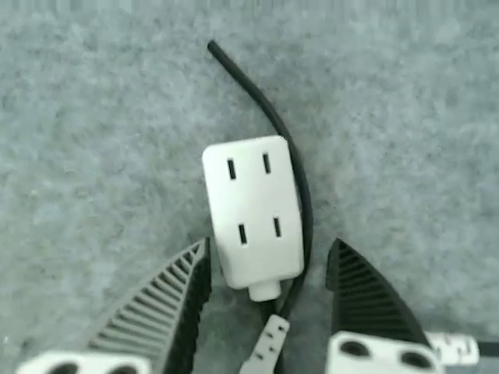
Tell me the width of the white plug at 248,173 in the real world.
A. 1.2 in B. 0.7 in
A
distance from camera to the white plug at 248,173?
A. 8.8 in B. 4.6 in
B
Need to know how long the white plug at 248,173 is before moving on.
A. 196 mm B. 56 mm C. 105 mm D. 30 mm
B
